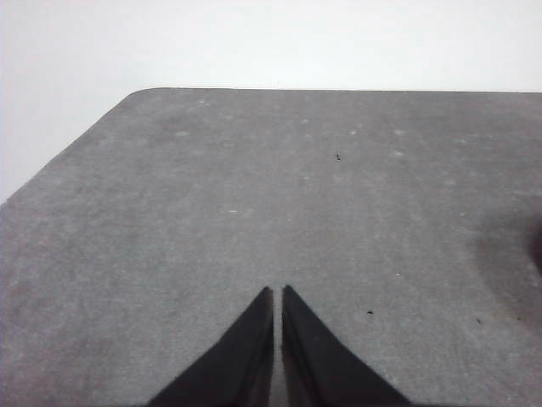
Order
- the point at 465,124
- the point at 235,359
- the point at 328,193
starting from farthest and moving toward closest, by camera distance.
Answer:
the point at 465,124, the point at 328,193, the point at 235,359

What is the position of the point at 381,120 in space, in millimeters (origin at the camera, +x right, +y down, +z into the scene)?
(165, -125, 579)

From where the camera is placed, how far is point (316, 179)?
1.394 feet

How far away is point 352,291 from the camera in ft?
0.930

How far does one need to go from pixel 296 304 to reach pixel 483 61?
720 millimetres

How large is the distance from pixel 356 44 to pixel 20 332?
2.010 ft

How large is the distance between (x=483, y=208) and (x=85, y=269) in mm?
361

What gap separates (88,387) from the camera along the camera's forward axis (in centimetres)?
22.2

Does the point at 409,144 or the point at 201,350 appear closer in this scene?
the point at 201,350

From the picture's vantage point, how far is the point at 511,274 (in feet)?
0.981

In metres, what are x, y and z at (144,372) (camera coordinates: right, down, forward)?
(-0.074, 0.099, 0.230)

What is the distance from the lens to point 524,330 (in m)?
0.254

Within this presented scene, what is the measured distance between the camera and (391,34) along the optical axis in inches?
25.39

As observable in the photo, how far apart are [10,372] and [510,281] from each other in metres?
0.342

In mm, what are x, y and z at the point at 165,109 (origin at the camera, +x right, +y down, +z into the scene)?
(-166, -148, 617)

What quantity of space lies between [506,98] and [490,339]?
55.9 cm

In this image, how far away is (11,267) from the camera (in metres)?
0.306

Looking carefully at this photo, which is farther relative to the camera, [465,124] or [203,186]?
[465,124]

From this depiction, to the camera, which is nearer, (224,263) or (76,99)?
(224,263)

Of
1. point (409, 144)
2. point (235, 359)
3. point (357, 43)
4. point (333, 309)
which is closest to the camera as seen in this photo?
point (235, 359)

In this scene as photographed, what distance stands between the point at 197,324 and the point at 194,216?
127 mm

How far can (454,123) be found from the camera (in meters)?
0.565

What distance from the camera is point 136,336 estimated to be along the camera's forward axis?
25.1 cm
